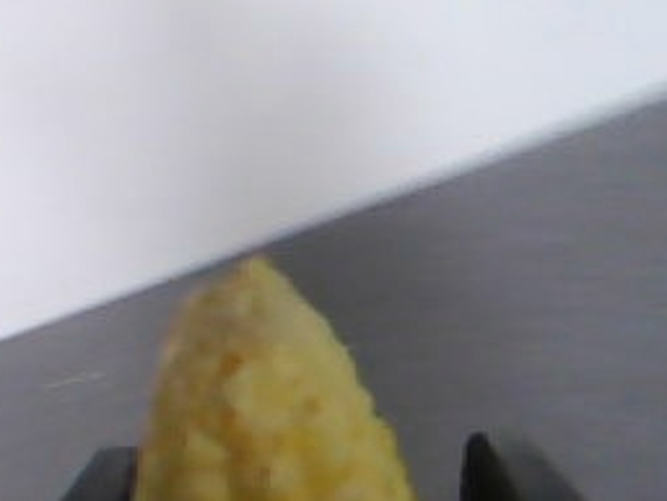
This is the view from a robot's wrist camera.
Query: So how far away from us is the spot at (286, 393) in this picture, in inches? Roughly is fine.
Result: About 4 in from the camera.
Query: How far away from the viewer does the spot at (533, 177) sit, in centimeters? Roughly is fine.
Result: I'd say 60 cm.
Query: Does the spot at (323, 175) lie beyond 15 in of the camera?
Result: yes
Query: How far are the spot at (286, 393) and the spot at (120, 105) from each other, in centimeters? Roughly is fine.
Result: Straight line: 42 cm.
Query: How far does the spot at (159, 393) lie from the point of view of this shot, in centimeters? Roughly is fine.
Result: Roughly 11 cm.
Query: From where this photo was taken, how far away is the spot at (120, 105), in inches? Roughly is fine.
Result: It's 20 in away.
